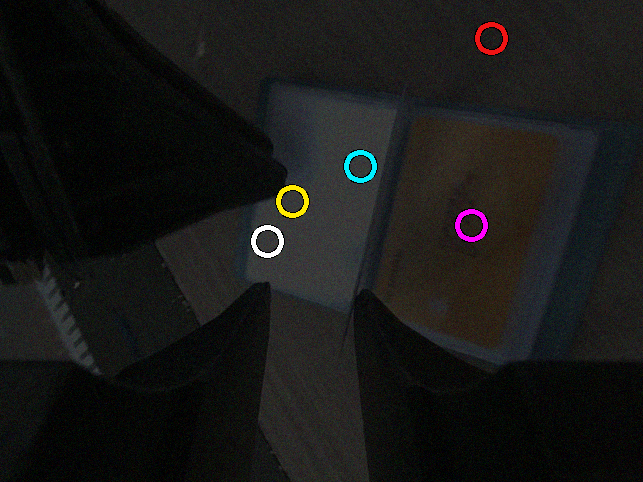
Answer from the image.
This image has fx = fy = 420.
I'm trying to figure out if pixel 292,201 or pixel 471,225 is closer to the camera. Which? pixel 471,225
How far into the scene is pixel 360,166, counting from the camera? about 185 millimeters
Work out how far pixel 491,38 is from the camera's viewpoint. about 167 millimeters
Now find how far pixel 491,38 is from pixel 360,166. about 72 millimeters
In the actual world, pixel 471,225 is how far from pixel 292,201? about 86 millimeters
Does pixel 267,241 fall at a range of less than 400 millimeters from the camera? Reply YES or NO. YES
